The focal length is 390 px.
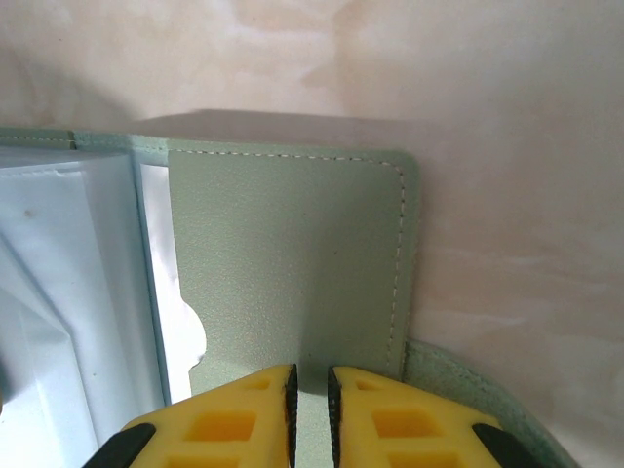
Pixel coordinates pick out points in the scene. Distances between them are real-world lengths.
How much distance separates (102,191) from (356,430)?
82 mm

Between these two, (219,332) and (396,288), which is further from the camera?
(219,332)

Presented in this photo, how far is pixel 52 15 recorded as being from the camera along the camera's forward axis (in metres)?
0.106

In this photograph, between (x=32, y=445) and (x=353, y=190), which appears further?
(x=32, y=445)

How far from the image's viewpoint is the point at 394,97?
0.073 metres

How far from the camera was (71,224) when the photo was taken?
0.316ft

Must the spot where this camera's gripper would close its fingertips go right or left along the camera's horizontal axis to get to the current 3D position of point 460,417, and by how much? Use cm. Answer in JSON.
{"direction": "right", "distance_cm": 2.5}

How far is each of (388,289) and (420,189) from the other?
2.2 cm

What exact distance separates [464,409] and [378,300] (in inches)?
1.01

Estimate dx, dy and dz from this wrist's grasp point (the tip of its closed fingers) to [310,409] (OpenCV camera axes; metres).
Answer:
(-0.001, 0.008, 0.004)

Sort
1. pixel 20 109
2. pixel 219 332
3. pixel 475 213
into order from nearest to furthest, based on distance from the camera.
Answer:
1. pixel 475 213
2. pixel 219 332
3. pixel 20 109

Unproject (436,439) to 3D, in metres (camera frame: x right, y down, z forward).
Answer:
(0.019, 0.031, 0.059)

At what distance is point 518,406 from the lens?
0.255ft

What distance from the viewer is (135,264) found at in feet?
0.351

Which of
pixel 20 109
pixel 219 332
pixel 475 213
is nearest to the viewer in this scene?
pixel 475 213

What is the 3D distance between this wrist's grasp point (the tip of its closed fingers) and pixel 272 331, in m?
0.016

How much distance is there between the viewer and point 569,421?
75 millimetres

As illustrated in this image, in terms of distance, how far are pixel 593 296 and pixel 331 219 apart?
0.164ft

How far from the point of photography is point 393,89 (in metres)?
0.073

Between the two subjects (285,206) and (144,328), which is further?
(144,328)

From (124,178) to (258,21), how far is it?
2.08 inches

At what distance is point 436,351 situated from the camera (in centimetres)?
8.2

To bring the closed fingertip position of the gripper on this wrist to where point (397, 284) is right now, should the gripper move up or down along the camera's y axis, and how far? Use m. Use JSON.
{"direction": "up", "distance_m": 0.026}

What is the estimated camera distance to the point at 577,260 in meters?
0.067

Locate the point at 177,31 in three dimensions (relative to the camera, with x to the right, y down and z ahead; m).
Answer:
(-0.032, -0.049, 0.090)

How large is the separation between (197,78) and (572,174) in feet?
0.266

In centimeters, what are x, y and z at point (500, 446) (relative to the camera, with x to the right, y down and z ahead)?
(2.8, 3.1, 5.7)
